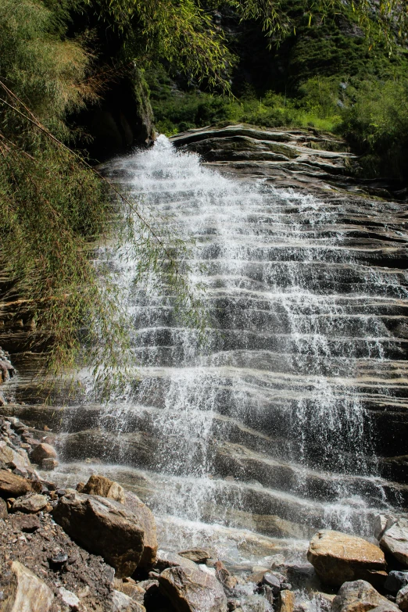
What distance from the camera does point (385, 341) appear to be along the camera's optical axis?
5.95 metres

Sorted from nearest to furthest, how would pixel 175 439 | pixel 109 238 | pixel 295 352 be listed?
pixel 109 238
pixel 175 439
pixel 295 352

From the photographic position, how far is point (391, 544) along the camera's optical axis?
137 inches

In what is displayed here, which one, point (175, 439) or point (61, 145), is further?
point (175, 439)

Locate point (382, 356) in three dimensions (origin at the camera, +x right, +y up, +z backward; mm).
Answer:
(2314, -648, -5816)

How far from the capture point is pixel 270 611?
290cm

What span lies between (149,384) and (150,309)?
151 centimetres

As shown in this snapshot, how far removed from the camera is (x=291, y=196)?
33.0 feet

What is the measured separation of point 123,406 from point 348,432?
264 centimetres

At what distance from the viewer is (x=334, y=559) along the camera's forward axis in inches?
130

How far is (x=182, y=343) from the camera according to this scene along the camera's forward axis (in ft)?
20.3

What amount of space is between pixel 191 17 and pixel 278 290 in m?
3.93

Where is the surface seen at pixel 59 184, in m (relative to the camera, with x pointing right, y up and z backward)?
(-1.18, 0.99, -3.64)

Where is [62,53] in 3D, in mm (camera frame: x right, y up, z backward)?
(-2740, 4903, -8719)

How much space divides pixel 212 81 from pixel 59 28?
23.4 feet

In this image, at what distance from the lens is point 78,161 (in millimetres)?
3936

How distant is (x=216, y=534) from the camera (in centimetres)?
407

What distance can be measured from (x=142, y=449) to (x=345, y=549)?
92.7 inches

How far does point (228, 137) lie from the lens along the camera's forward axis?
43.2ft

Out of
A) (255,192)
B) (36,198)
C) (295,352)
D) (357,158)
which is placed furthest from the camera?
(357,158)

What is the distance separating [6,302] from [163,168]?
6.42m

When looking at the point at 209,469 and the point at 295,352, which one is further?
the point at 295,352

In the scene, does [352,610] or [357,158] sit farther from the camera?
[357,158]
